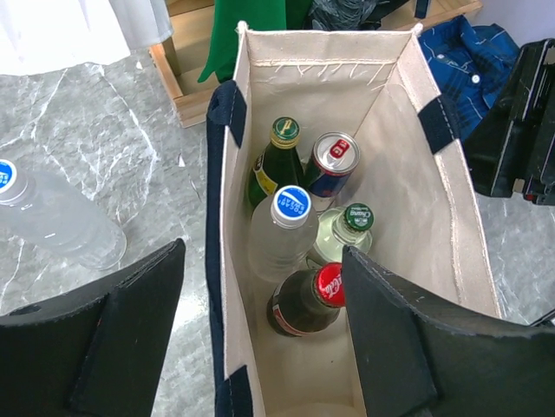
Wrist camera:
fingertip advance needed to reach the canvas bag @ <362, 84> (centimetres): 20.6
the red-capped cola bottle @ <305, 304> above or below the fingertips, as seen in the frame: below
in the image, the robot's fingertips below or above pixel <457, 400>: above
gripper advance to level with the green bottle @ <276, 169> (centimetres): 17.9
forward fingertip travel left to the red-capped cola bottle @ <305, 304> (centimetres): 2.3
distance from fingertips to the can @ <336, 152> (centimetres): 25.0
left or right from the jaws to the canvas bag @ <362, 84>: right
